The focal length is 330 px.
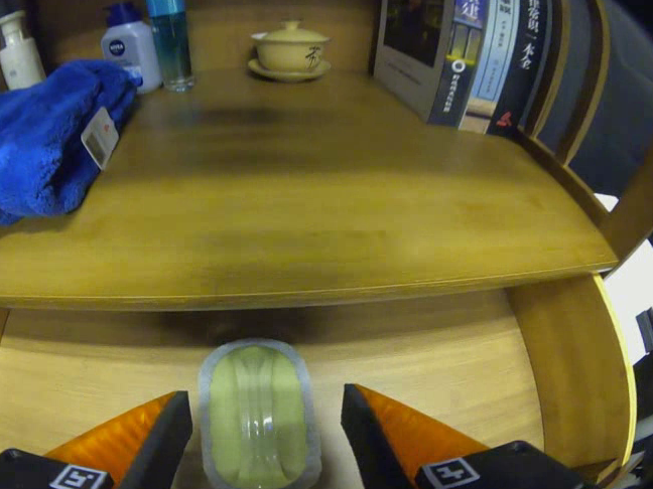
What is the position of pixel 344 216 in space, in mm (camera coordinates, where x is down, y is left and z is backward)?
(-17, -10, -177)

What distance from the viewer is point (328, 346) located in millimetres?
249

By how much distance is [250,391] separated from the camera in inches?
7.78

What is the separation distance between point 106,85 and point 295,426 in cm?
32.1

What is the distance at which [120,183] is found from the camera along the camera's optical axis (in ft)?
0.589

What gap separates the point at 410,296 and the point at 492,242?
0.070 meters

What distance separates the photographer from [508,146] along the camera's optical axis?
0.283m

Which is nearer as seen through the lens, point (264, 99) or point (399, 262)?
point (399, 262)

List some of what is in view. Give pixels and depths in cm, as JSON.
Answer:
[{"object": "glossy countertop", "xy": [297, 204], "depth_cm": 17.9}, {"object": "drawer", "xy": [35, 375], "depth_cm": 17.8}, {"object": "rounded oblong soap box", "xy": [259, 419], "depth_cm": 18.4}, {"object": "plush blue towel", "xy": [20, 154], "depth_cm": 11.1}]

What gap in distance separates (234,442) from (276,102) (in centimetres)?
32.2

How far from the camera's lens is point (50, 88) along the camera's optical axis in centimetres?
14.5

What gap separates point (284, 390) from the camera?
7.98 inches

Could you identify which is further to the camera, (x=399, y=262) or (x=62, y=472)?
(x=399, y=262)

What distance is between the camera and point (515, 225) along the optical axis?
194 millimetres

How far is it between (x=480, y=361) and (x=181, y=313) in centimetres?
26.7

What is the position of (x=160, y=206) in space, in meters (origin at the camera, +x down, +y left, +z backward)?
(-0.026, 0.092, -0.168)

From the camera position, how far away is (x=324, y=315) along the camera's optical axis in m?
0.269

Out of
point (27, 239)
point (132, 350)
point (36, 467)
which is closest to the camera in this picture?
point (36, 467)
